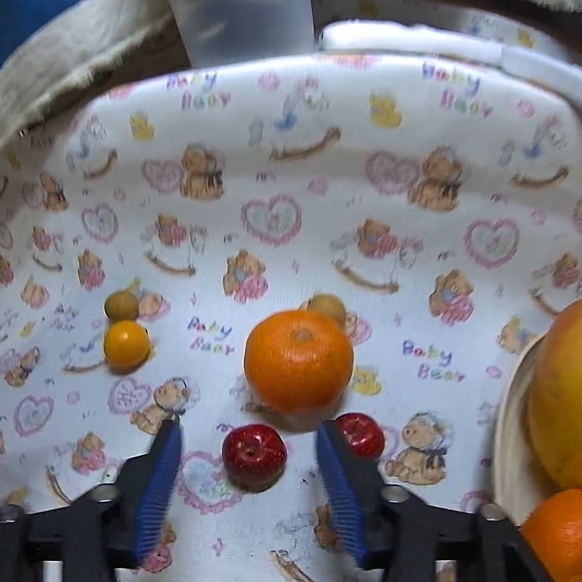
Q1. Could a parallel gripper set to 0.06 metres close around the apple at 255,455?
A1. Yes.

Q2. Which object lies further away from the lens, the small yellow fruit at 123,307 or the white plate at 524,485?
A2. The small yellow fruit.

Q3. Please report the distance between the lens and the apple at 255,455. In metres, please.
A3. 0.133 metres.

